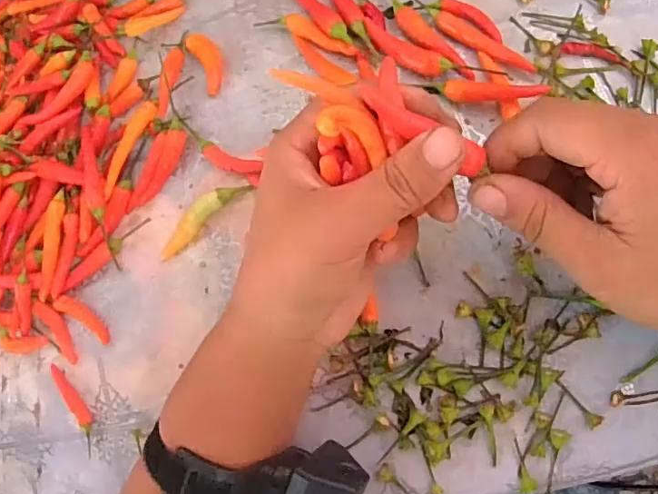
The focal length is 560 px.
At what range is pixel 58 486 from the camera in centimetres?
32.0

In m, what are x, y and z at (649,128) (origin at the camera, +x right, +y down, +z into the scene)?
(0.116, -0.043, 0.175)

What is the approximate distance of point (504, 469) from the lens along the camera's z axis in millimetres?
256

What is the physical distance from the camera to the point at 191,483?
228 mm

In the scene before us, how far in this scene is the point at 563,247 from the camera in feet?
0.641

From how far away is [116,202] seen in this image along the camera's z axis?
0.340 m

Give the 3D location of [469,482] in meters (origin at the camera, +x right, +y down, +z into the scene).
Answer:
(0.073, 0.118, 0.259)

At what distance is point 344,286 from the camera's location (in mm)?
213

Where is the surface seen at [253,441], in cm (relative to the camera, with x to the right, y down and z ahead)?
(-3.3, 8.6, 23.4)

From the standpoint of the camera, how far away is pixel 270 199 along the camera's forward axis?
0.713 ft

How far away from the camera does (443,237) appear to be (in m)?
0.291

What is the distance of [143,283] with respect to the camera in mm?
332
